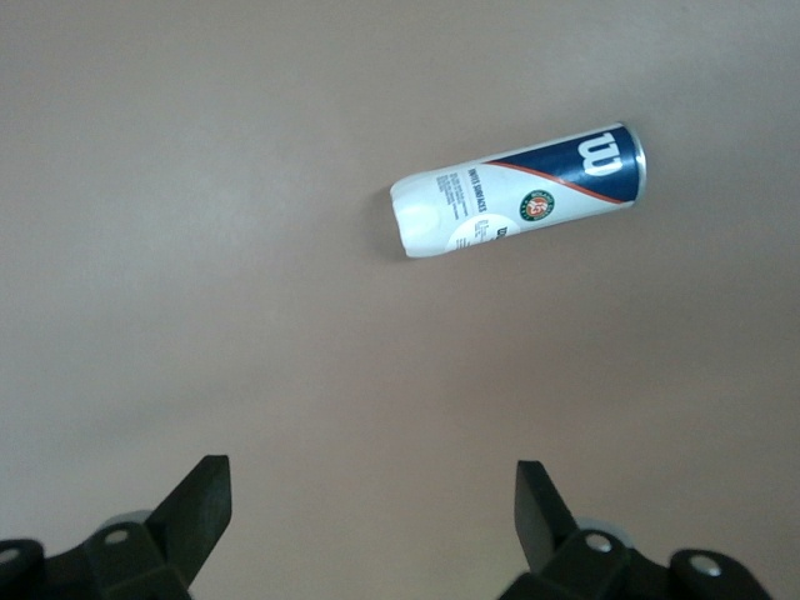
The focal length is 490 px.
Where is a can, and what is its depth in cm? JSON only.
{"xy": [590, 174], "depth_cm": 40.1}
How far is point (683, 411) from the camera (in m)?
0.542
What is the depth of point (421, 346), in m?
0.519
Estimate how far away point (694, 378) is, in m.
0.531
